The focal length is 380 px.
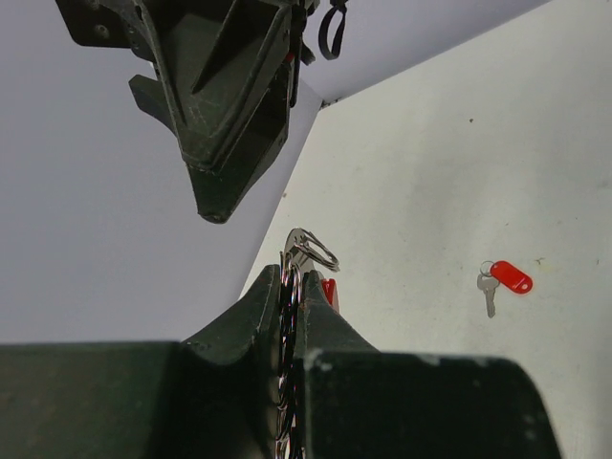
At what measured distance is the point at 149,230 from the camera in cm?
72.5

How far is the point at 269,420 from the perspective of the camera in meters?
0.070

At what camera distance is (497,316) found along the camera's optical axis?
15.40 inches

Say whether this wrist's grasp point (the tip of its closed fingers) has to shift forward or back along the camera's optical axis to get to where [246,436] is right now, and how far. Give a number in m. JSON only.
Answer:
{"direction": "back", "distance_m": 0.087}

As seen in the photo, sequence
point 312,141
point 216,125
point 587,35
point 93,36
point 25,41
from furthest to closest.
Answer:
1. point 312,141
2. point 25,41
3. point 587,35
4. point 93,36
5. point 216,125

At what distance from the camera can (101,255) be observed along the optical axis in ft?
2.207

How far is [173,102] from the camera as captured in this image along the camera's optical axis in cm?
14.1

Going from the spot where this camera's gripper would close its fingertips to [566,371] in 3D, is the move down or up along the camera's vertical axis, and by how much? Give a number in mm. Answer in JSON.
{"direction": "down", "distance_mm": 103}

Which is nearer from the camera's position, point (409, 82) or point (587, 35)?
point (587, 35)

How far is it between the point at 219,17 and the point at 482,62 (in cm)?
57.4

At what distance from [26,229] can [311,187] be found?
1.716ft

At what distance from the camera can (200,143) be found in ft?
0.458

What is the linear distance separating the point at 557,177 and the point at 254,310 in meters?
0.439

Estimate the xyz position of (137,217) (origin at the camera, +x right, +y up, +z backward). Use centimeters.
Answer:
(-31.7, 3.1, -71.2)

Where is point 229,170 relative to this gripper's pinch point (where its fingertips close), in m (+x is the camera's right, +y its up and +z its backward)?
(-0.033, 0.049, -0.041)

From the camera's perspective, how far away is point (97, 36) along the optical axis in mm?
235

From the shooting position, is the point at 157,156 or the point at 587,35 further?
the point at 157,156

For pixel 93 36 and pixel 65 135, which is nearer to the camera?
pixel 93 36

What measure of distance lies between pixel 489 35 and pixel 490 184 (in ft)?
1.002

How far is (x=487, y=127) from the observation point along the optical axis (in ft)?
1.721

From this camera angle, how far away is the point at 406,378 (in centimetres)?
3.2

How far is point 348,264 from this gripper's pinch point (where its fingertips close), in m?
0.468

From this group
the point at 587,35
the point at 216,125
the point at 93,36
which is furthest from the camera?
the point at 587,35

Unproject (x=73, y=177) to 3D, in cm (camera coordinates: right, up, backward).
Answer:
(-40.3, 9.8, -65.0)

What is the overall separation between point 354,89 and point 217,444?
0.975m

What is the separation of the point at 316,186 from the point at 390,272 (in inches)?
12.72

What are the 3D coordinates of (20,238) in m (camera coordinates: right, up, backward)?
(-0.459, -0.008, -0.601)
